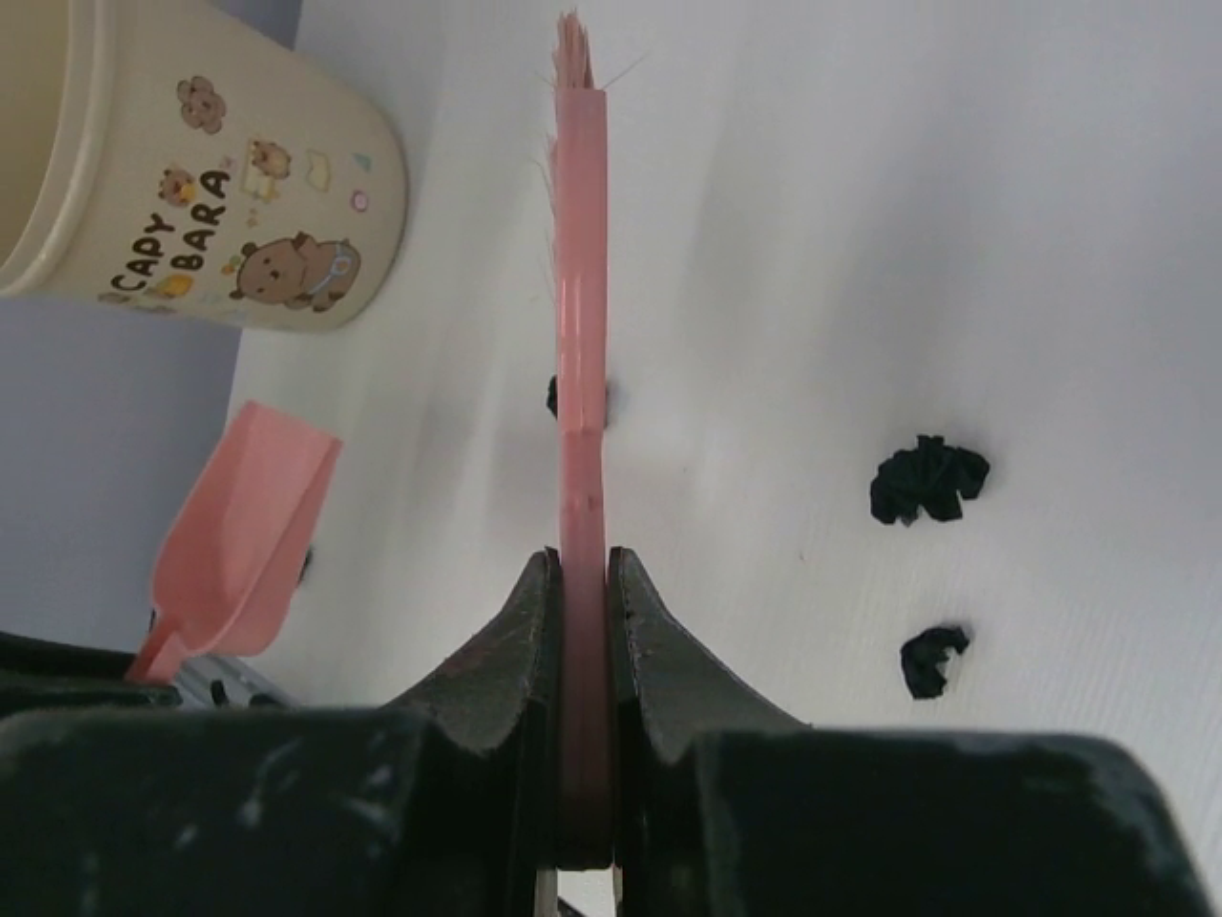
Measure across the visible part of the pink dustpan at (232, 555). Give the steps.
Real size ≈ 13.3 cm
Edge pixels: (200, 654), (280, 413)
Apparent size = √((280 - 200)² + (654 - 413)²) = 254 px
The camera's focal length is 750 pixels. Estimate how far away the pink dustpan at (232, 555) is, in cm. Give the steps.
Distance = focal length × real size / apparent size = 750 × 13.3 / 254 = 39.3 cm
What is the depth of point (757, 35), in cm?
44.3
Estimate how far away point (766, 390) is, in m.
0.428
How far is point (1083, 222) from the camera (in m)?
0.343
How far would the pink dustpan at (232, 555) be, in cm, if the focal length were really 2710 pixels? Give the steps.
Distance = focal length × real size / apparent size = 2710 × 13.3 / 254 = 141.9 cm
